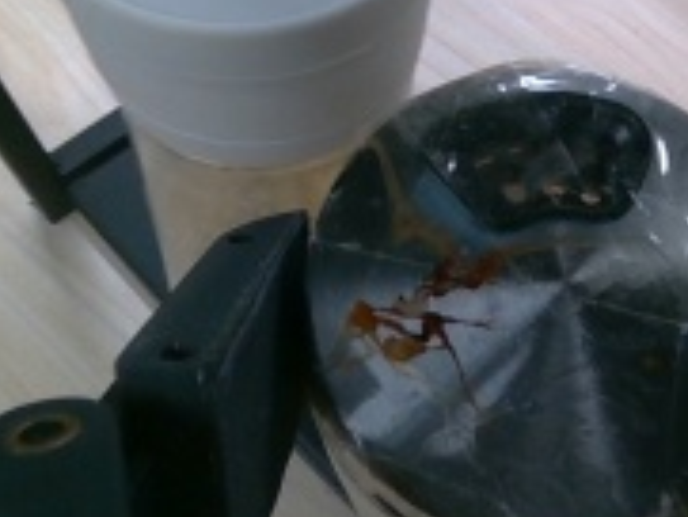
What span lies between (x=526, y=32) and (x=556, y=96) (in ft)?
0.782

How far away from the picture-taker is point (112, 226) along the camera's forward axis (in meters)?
0.277

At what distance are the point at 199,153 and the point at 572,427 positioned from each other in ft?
0.314

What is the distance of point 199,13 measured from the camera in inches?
4.86

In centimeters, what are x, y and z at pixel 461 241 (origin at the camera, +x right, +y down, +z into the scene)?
(1.3, -0.2, 8.6)

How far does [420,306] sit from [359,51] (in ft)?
0.200

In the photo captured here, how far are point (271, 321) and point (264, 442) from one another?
0.040 ft

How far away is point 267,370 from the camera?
87 mm

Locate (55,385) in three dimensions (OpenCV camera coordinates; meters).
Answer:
(-0.084, 0.037, 0.262)

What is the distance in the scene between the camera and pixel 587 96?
0.091 m

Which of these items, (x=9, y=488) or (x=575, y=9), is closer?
(x=9, y=488)

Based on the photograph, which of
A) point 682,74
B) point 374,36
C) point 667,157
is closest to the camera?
point 667,157

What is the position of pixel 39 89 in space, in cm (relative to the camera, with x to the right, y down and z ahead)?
(-10.6, -6.1, 31.0)

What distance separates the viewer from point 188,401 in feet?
0.238

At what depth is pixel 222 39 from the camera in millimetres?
125

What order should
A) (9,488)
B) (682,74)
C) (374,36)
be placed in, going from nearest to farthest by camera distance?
(9,488) < (374,36) < (682,74)

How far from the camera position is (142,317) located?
0.270 m

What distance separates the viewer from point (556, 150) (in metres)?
0.088

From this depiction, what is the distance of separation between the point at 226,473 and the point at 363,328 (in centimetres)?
2.0

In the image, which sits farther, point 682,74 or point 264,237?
point 682,74

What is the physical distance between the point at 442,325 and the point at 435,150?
0.020 meters

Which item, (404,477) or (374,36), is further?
(374,36)

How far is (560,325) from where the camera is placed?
81 millimetres
